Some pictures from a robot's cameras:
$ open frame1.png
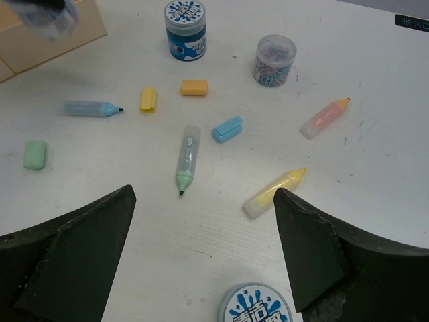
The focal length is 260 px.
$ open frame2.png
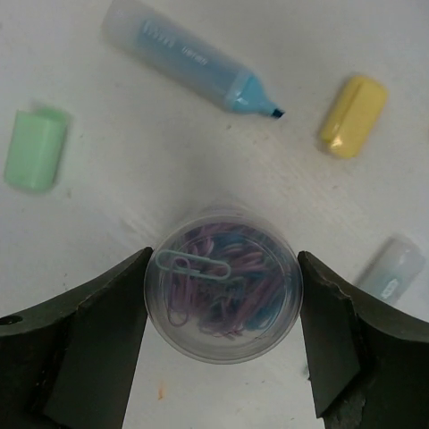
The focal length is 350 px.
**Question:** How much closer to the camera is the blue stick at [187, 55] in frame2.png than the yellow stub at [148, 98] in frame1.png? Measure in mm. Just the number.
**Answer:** 215

